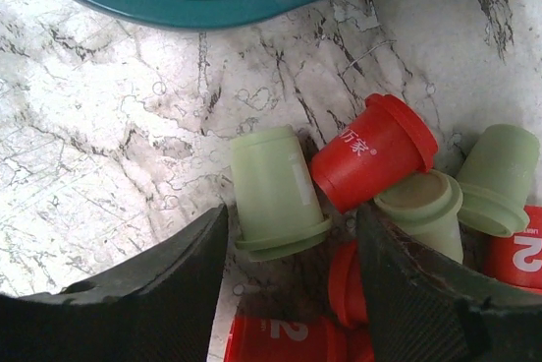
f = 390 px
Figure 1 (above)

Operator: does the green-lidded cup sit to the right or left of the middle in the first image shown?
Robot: right
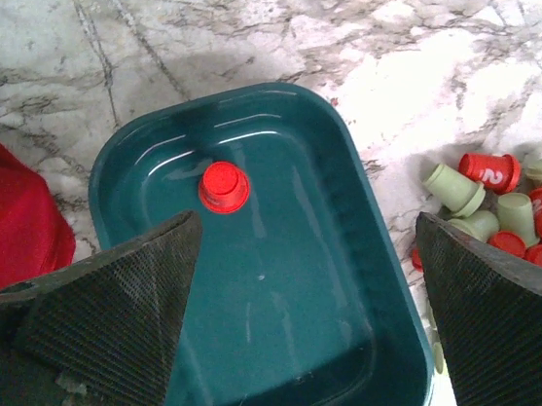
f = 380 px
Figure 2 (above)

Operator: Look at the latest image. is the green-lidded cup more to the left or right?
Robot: right
